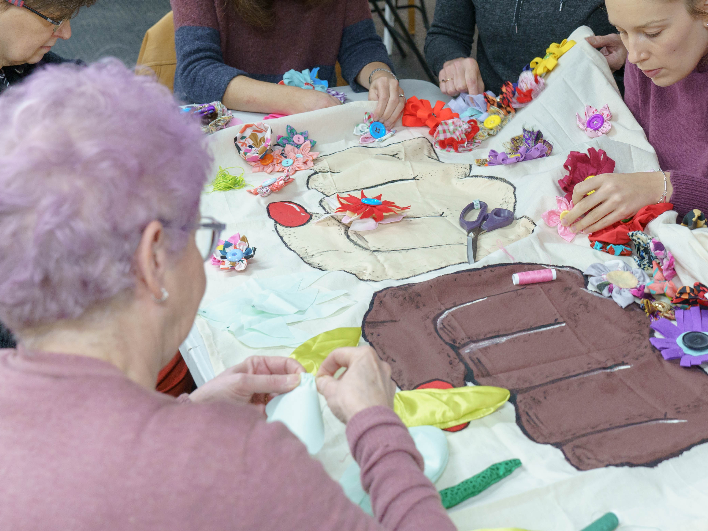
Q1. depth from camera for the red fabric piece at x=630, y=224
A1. About 1.83 metres

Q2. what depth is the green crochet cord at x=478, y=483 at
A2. About 1.37 metres

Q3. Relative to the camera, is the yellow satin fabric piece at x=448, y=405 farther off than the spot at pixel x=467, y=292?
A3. No

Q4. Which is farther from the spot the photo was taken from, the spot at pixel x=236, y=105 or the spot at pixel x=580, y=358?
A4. The spot at pixel x=236, y=105

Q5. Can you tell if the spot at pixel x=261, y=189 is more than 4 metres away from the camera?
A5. No

